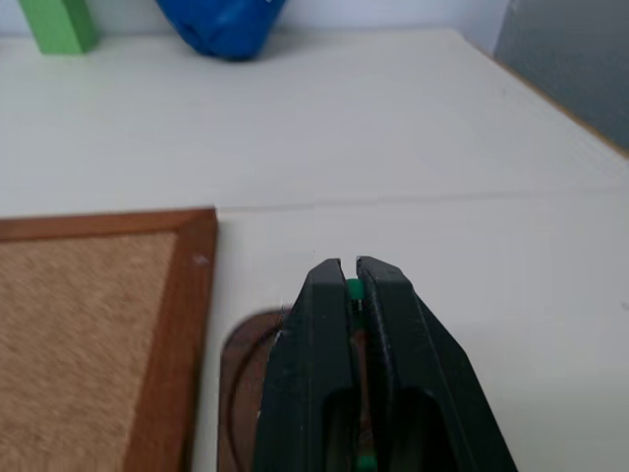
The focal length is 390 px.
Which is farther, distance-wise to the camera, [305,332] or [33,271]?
[33,271]

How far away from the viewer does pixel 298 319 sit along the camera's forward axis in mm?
72

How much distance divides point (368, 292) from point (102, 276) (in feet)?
0.464

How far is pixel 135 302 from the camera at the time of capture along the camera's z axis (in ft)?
0.533

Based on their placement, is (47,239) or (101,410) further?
(47,239)

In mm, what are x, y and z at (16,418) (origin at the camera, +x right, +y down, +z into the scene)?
(-97, 60, 127)

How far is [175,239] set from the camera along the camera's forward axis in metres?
0.188

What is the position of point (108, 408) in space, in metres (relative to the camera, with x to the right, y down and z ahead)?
(-0.068, 0.058, 0.129)

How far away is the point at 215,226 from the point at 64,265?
72 mm

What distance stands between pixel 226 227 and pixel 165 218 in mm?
31

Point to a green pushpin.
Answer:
(354,289)

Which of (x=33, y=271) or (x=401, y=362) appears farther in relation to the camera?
(x=33, y=271)

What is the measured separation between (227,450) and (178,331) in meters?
0.049

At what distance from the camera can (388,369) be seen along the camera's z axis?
0.062 meters

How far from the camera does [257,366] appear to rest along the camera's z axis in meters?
0.137

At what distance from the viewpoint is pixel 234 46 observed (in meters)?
0.403

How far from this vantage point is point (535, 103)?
1.100 ft

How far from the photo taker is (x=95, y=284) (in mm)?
171
